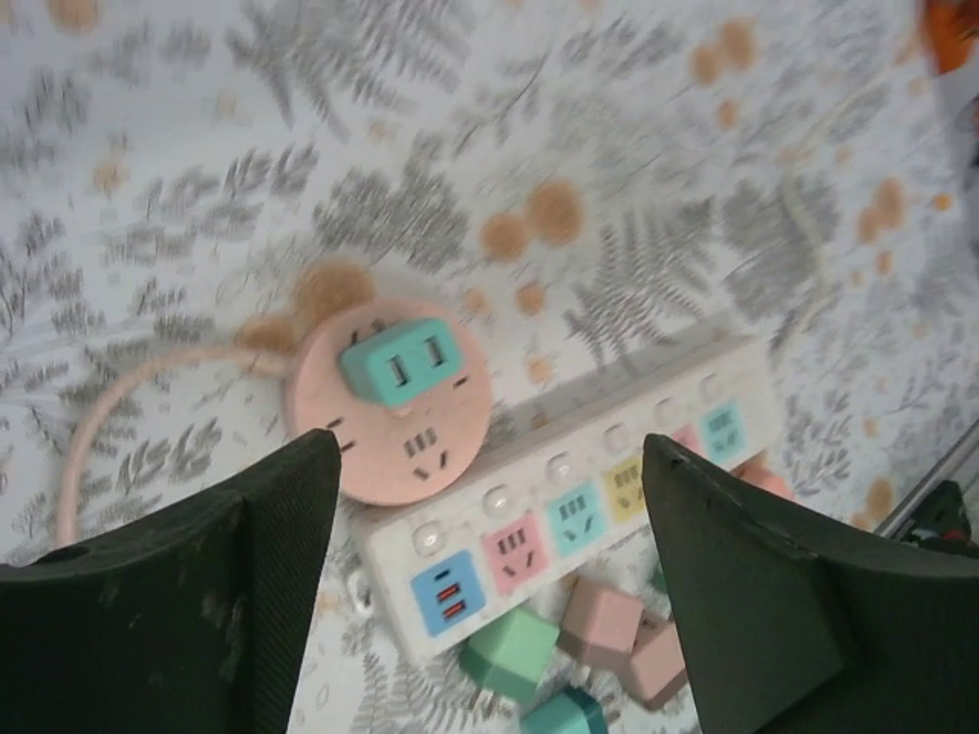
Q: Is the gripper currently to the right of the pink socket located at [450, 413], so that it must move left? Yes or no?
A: yes
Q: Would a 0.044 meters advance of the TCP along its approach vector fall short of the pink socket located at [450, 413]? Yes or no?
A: yes
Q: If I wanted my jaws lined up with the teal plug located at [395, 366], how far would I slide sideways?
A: Just about 0.038 meters left.
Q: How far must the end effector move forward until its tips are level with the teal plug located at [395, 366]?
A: It's 0.077 meters.
